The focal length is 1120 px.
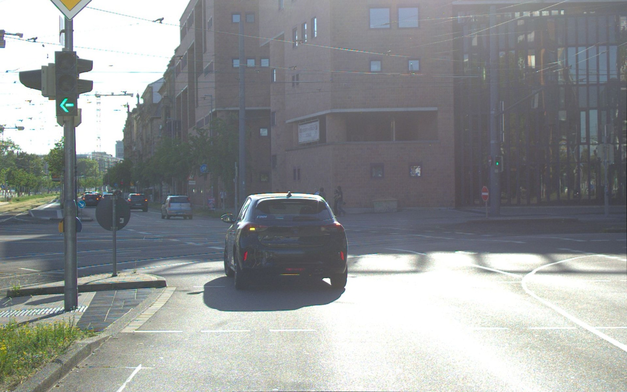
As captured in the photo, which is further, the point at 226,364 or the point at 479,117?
the point at 479,117

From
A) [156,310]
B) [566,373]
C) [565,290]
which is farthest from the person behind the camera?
[565,290]

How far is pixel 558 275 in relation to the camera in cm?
1945

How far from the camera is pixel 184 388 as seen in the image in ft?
27.3

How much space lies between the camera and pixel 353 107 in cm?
7060

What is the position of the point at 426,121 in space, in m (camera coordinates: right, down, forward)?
(7.54, -4.57, 73.12)

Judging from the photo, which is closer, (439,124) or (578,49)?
(578,49)

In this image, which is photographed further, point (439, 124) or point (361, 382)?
point (439, 124)

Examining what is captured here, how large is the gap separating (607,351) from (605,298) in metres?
5.18

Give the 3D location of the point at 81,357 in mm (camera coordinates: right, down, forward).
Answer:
(-1891, 1350, 9212)

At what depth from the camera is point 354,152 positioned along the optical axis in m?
70.7

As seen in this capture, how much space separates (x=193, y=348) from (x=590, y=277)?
10.6m

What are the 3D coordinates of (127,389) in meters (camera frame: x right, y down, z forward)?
(-1.35, 1.44, 8.24)

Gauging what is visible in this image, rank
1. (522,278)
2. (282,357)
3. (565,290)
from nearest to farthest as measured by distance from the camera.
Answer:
(282,357) < (565,290) < (522,278)

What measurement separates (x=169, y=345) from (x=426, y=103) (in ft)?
200

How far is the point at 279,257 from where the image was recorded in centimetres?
1613

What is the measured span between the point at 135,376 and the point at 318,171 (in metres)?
67.5

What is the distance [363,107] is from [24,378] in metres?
62.8

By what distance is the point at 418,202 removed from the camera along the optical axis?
70505mm

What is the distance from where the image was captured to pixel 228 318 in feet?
42.6

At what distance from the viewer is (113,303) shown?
14.6 meters

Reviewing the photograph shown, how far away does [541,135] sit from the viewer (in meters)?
68.3

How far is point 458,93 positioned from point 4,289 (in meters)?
54.0
